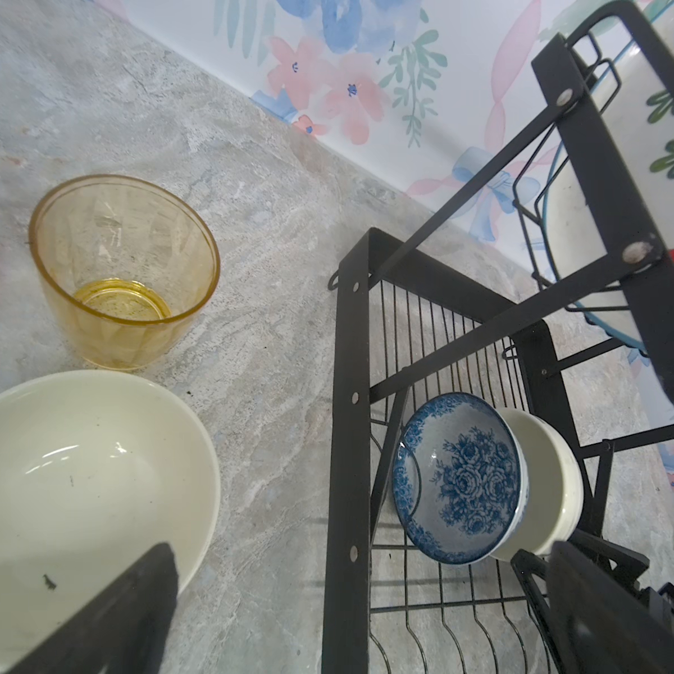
From the hand's current position, the glossy white ceramic bowl at (556, 487) is to the right.
The arm's lateral step to align the jaws with the blue-patterned bowl at (458, 467) is 85 mm right.
